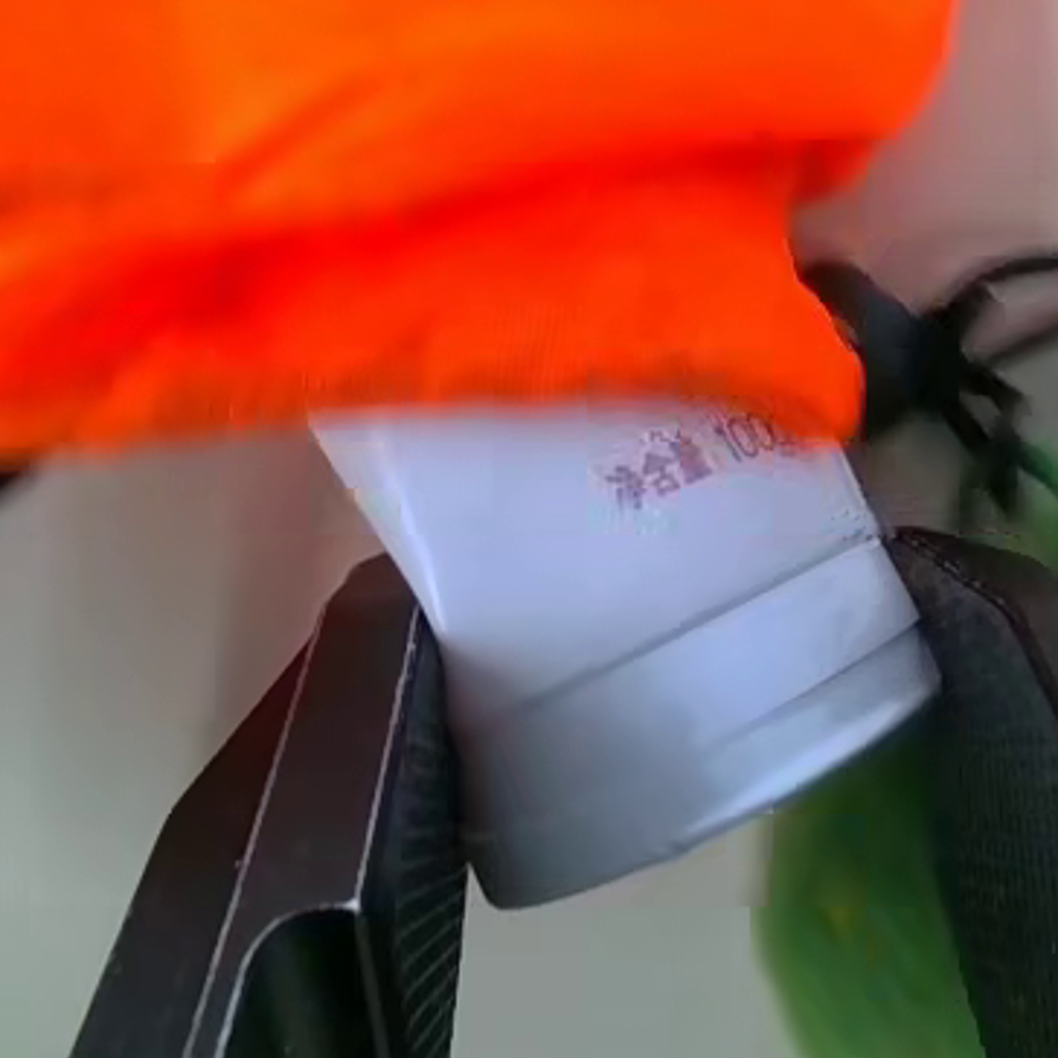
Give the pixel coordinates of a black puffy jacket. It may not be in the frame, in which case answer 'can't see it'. can't see it
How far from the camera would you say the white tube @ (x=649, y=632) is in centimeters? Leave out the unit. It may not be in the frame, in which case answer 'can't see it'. 7.8
